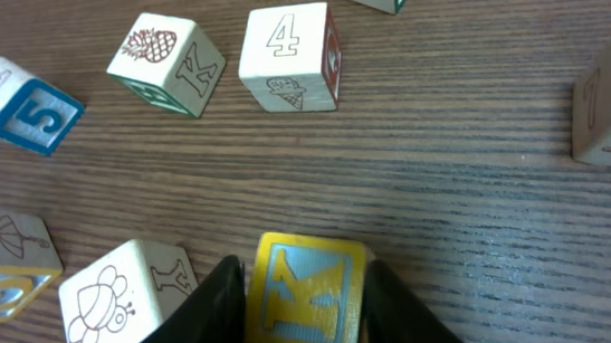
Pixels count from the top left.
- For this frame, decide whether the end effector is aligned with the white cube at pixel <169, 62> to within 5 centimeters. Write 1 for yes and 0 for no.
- 0
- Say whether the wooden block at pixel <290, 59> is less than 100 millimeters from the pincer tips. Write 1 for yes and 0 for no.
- 1
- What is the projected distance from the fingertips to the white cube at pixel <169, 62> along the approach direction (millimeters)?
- Approximately 67 millimeters.
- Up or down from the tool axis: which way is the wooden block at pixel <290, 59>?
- You'd move up.
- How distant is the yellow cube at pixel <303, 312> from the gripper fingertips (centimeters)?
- Estimated at 1 centimeter.
